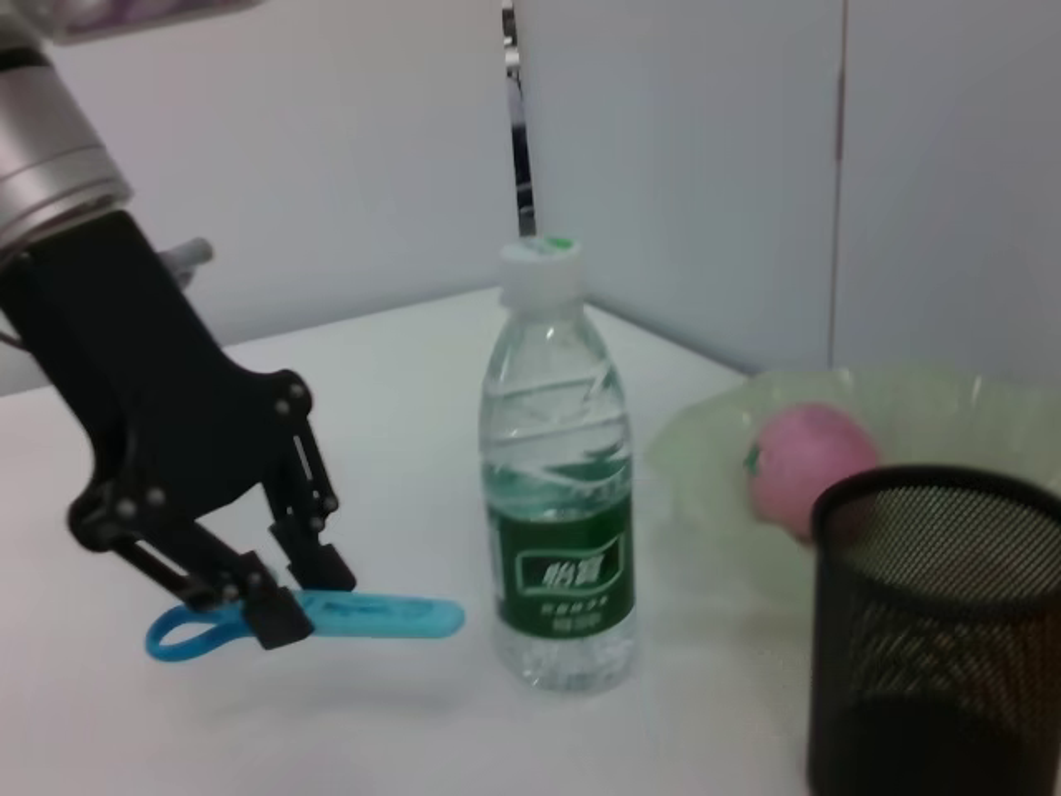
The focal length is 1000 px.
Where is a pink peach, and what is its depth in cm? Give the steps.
Location: (808, 466)
Endpoints: (756, 514), (846, 415)
Apparent size = sqrt((846 - 756)^2 + (514 - 415)^2) = 134 px
Real size: about 6.5 cm
Depth = focal length * real size / apparent size = 1000 * 6.5 / 134 = 48.5 cm
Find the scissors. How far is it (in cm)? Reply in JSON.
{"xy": [373, 619], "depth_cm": 35.9}
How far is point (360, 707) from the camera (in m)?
0.41
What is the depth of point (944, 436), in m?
0.52
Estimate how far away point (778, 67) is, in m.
0.60
